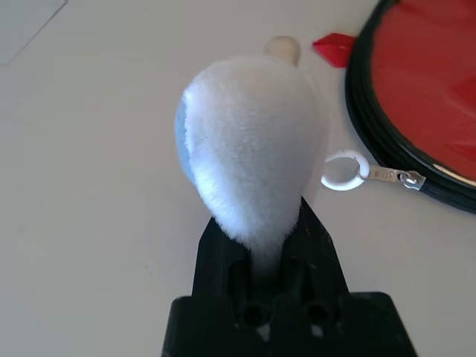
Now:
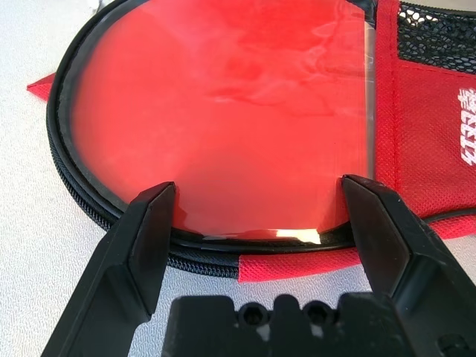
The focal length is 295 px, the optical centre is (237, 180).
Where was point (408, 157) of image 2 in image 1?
out of view
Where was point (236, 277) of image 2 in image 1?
out of view
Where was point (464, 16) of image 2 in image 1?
out of view
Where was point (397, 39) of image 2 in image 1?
out of view
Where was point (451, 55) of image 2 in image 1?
out of view
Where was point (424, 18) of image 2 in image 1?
out of view
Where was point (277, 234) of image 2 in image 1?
out of view
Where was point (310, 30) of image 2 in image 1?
out of view
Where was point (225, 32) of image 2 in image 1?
out of view
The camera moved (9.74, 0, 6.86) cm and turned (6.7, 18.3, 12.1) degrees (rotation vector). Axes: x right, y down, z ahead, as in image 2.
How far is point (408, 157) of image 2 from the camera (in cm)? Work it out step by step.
In image 1: out of view, so can't triangulate
Depth ≈ 12.6 cm
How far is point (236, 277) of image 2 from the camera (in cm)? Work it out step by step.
In image 1: out of view, so can't triangulate
Depth ≈ 10.9 cm
